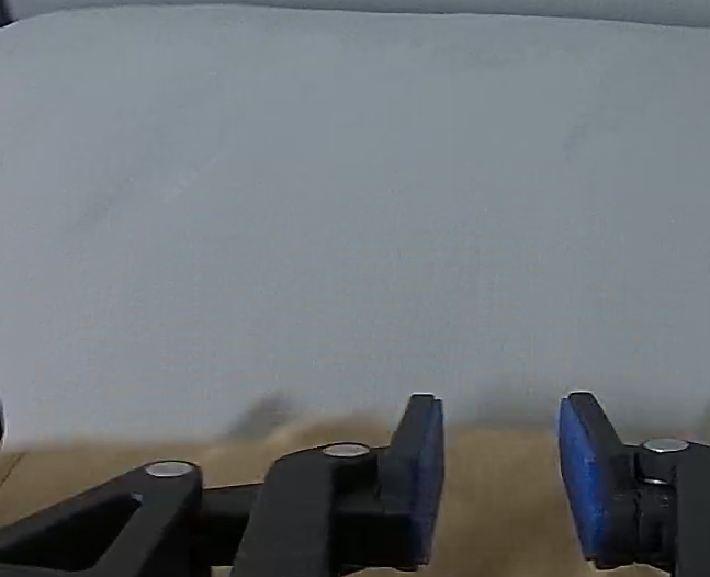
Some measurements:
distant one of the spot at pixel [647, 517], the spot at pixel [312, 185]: The spot at pixel [312, 185].
